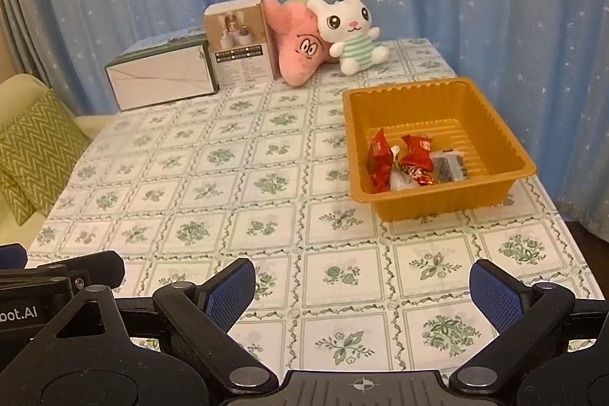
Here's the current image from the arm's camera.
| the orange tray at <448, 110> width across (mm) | 213 |
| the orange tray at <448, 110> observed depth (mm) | 629 |
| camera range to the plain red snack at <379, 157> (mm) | 481 |
